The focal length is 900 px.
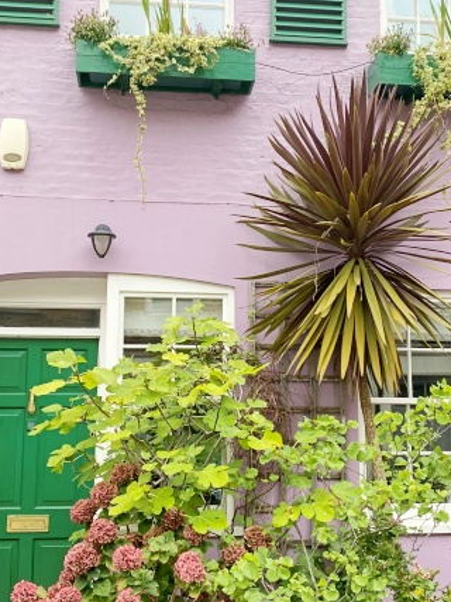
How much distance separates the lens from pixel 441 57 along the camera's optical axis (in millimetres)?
6312

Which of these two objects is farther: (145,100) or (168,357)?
(145,100)

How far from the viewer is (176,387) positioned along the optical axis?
14.7 ft

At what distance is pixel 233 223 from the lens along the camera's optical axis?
20.7 ft

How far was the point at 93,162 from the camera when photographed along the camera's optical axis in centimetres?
628

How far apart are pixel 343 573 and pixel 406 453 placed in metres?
0.84

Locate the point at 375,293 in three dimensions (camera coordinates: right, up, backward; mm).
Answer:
(931, 43, -5593)

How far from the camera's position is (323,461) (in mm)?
4385

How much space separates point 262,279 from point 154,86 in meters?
1.54

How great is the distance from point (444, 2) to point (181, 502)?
4577mm

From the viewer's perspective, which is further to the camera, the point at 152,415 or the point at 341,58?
the point at 341,58

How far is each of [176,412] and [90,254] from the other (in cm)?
195

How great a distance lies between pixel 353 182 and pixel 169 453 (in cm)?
224

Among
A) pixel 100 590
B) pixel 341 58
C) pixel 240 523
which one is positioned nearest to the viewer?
pixel 100 590

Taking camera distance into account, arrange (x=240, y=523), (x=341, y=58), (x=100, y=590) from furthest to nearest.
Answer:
1. (x=341, y=58)
2. (x=240, y=523)
3. (x=100, y=590)

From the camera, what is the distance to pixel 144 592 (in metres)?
4.16

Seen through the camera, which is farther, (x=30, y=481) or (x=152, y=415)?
(x=30, y=481)

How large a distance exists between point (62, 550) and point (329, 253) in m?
2.68

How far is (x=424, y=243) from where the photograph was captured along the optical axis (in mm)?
6386

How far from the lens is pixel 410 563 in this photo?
4.58 meters

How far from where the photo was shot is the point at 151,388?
14.5 feet

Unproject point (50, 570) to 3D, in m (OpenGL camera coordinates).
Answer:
(-1.18, -1.81, -6.08)

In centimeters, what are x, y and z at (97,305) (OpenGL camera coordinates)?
(-90, -3, -639)
